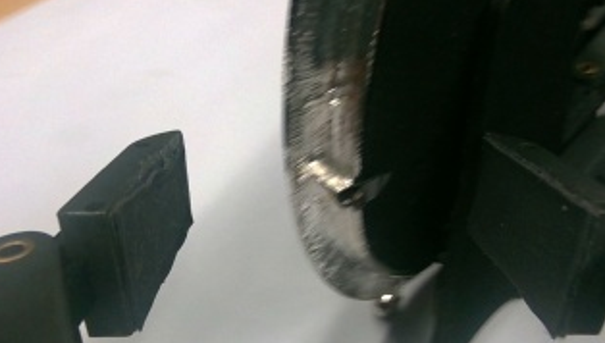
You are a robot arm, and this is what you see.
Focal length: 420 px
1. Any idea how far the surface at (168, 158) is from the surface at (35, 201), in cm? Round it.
15 centimetres
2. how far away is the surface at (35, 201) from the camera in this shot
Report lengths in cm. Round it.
20 centimetres
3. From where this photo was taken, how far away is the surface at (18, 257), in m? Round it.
0.07 metres
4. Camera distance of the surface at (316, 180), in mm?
105 millimetres
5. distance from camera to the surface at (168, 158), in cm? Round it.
9 centimetres
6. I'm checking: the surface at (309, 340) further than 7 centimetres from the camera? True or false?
True
